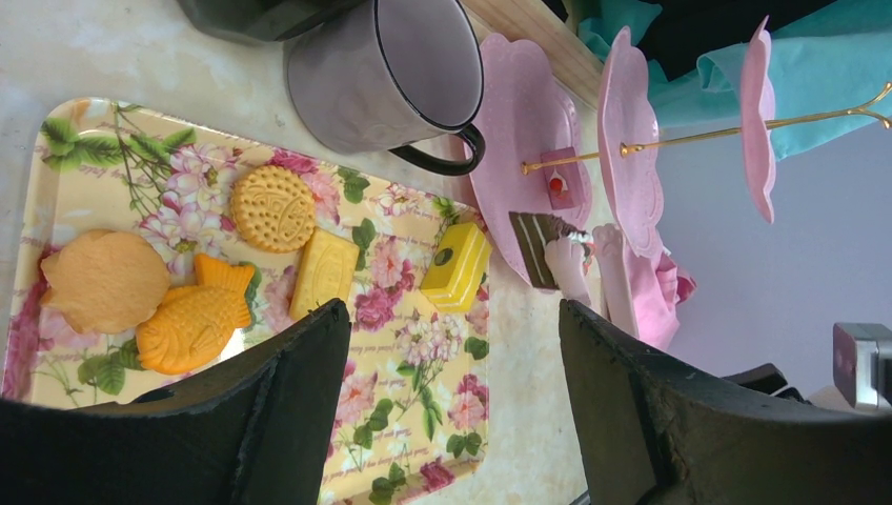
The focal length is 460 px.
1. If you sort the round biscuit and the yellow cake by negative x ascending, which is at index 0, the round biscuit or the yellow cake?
The yellow cake.
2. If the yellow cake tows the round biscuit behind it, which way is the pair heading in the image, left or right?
Right.
